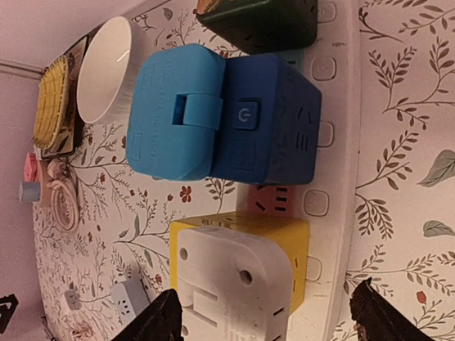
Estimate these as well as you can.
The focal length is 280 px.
To start with the leftmost of the two items in the image, which should the arm pick up, the white plug located at <234, 293> or the white strip located at <337, 171>?
Answer:
The white plug
If a detector's box for the white plug located at <234, 293> landed squarely on the white strip located at <337, 171>, is the box displaced to the left or right of where it belongs?
Answer:
Right
Rebuilding this photo as paper cutout layers, should the white plug located at <234, 293> be placed in front of the white strip located at <337, 171>?
Answer:
Yes
Suppose the white plug located at <234, 293> and the white strip located at <337, 171> traded spots. Would the white plug located at <234, 293> then be farther from the camera than the white strip located at <337, 171>?
Answer:
Yes
